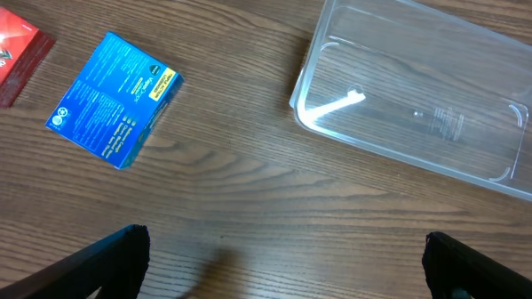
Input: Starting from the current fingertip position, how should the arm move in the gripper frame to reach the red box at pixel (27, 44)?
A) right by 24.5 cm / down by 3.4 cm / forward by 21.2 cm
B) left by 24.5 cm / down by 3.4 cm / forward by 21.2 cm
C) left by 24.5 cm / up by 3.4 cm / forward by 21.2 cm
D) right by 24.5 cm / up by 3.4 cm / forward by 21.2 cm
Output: C)
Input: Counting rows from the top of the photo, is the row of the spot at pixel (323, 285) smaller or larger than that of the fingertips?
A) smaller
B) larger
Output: B)
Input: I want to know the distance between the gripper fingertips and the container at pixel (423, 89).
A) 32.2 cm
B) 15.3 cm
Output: A)
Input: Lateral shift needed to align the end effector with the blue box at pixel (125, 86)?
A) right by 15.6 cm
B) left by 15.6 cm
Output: B)
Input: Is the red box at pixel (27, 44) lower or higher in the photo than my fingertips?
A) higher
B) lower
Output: A)
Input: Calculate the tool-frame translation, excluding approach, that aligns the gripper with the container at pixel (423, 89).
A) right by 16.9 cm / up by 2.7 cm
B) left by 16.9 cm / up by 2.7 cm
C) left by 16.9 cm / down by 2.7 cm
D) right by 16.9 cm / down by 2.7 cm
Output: D)
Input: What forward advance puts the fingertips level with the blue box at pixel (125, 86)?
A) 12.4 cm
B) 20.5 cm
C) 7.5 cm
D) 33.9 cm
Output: B)
